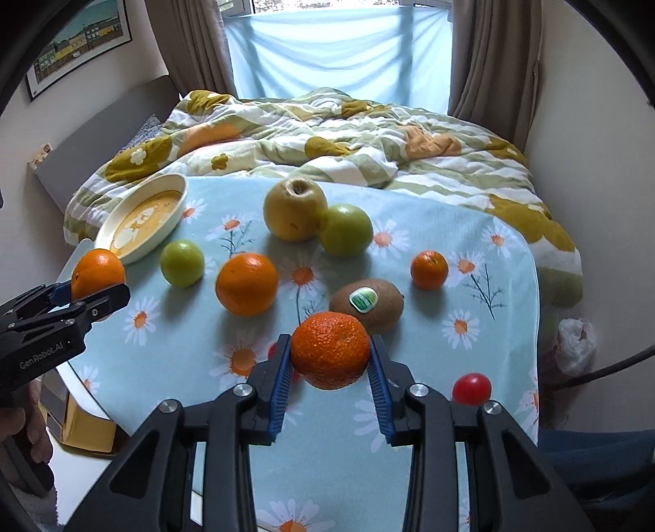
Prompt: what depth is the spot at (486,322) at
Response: 20.7 centimeters

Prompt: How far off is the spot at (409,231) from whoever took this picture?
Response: 27.7 centimeters

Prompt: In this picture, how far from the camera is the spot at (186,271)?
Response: 23.6 centimeters

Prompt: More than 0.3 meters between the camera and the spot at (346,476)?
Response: no

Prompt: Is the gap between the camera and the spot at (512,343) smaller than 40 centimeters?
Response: yes

